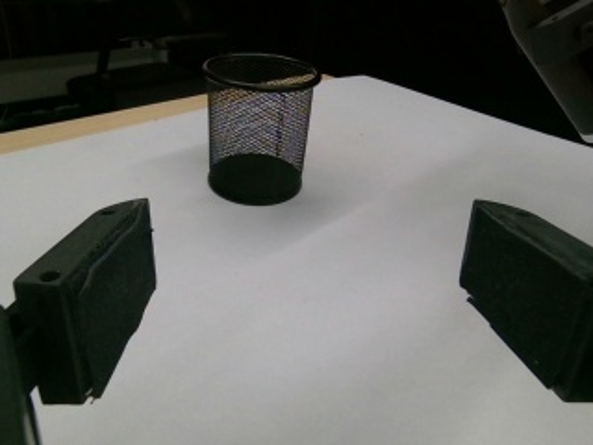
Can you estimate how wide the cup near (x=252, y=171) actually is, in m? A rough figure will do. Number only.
0.07

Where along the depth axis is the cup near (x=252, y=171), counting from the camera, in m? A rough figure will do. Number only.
0.31

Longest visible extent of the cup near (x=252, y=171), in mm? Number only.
127

